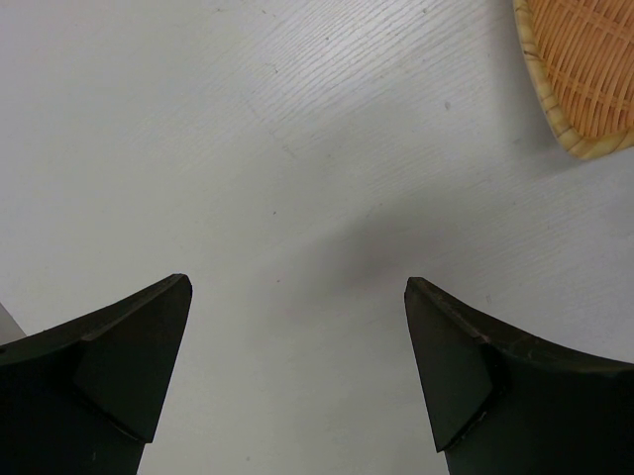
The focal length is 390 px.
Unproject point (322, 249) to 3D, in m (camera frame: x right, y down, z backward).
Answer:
(0.011, 0.007, -0.322)

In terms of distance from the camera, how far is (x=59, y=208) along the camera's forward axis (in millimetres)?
365

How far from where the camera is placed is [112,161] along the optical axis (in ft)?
1.106

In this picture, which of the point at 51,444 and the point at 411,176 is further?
the point at 411,176

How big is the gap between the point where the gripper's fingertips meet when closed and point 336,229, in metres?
0.169

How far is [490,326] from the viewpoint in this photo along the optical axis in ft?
0.310

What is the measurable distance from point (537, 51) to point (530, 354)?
20.2 centimetres

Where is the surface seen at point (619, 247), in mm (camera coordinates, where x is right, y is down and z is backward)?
(221, 5, -274)

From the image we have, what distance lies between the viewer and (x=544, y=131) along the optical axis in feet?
0.856

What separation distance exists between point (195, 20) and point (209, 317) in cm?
25.0

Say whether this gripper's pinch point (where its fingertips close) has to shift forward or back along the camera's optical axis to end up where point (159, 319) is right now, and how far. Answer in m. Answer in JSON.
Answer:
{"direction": "back", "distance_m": 0.028}

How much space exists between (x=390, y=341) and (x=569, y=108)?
0.216 m

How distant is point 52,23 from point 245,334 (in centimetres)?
30.6

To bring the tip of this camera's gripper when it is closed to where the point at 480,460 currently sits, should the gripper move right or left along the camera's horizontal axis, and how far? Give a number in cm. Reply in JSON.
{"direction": "right", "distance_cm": 4.4}

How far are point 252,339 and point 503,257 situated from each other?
0.229m

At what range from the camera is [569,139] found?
20.2cm

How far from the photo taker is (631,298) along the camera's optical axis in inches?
11.14

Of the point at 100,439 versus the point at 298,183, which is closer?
the point at 100,439

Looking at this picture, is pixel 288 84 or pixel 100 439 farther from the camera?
pixel 288 84

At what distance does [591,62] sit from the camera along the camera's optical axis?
0.733ft

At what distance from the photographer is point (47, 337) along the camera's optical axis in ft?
0.280

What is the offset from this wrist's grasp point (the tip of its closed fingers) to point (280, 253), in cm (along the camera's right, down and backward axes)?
(-1.9, -0.6, -18.2)

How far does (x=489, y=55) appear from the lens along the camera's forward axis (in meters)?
0.254

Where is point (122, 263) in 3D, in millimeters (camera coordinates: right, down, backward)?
(-179, 22, -370)

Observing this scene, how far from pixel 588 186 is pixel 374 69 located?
0.169m

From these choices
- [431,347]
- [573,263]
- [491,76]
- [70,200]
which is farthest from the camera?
[70,200]

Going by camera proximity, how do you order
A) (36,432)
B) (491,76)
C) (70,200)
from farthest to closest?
(70,200), (491,76), (36,432)
